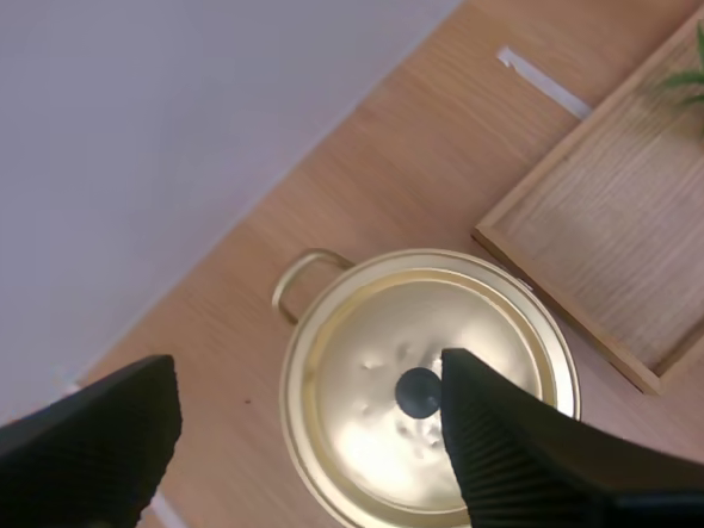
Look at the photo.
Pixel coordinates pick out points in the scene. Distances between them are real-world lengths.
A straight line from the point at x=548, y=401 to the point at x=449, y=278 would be 3.5 in long.
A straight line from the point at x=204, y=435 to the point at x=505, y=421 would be 13.2 in long.
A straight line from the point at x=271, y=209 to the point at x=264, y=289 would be 2.6 in long.
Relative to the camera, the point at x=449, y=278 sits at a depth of 11.0 in.
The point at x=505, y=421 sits 3.0 in from the camera.
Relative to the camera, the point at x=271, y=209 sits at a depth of 15.3 in.
